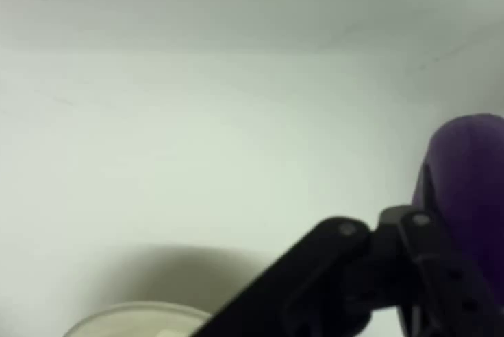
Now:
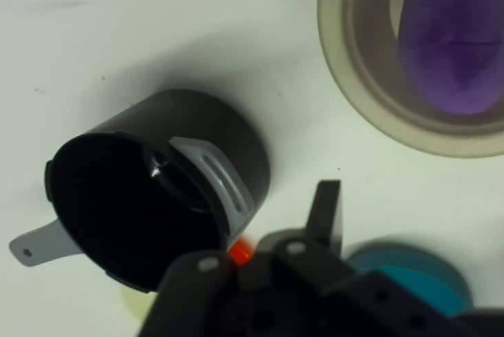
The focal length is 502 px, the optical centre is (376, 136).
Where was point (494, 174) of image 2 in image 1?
out of view
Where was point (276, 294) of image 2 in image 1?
on the gripper
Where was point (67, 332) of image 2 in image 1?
out of view
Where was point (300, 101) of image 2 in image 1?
out of view
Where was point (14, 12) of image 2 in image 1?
out of view
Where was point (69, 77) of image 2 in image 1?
out of view
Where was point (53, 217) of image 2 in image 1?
out of view
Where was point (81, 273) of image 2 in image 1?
out of view
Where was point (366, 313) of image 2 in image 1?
on the gripper
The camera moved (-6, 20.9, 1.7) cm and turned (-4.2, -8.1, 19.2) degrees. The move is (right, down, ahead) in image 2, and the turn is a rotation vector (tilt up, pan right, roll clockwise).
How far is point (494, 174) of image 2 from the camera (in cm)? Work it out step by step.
Match in image 1: out of view, so can't triangulate
Depth by eye ≈ 33.8 cm
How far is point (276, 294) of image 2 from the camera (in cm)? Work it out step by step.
Match in image 1: it moves with the camera, so can't triangulate
Depth by eye ≈ 11.3 cm
